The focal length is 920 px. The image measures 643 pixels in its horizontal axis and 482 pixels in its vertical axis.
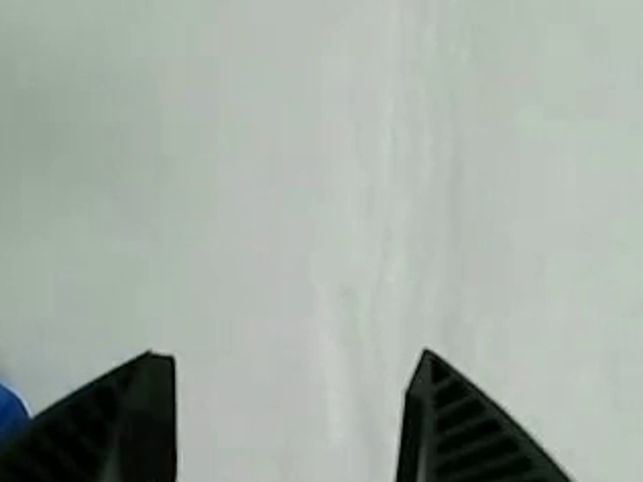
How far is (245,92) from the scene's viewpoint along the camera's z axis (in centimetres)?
22.8

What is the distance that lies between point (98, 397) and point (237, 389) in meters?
0.111

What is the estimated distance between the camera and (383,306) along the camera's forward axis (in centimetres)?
22.7

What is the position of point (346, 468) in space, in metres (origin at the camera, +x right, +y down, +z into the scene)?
(0.006, 0.056, 0.228)

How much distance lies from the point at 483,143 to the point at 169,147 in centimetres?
7.6

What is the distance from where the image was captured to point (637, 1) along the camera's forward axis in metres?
0.223

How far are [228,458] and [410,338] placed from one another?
0.054m

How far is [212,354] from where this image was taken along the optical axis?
0.753ft

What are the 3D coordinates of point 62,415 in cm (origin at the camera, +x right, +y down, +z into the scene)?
(-3.3, 2.2, 11.3)

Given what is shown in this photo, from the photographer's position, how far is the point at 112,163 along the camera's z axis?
0.755 feet

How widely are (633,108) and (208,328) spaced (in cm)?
11.3

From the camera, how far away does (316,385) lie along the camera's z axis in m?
0.228

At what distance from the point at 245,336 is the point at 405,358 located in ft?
0.130

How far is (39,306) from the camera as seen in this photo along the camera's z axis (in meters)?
0.232

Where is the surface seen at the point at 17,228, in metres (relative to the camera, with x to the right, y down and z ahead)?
(-0.079, -0.003, 0.232)

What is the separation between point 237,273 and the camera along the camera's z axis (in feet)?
0.751

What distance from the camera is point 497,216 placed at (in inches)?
8.88

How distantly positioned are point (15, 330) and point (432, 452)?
0.153m
